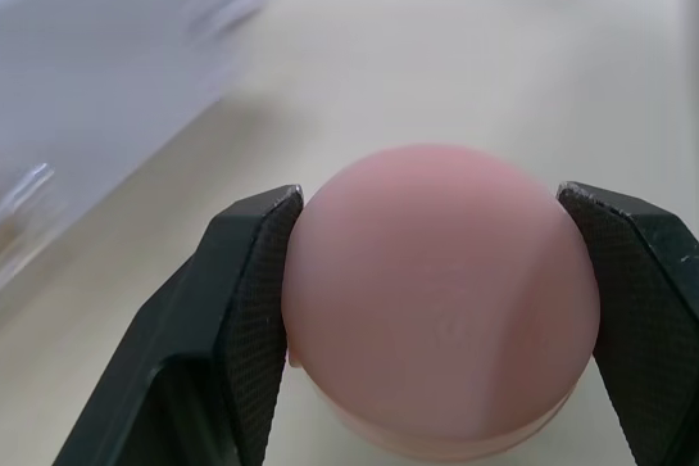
The scene depth at the makeup sponge is 0.073 m.
A gripper closing on the makeup sponge needs an opening of about 0.048 m.
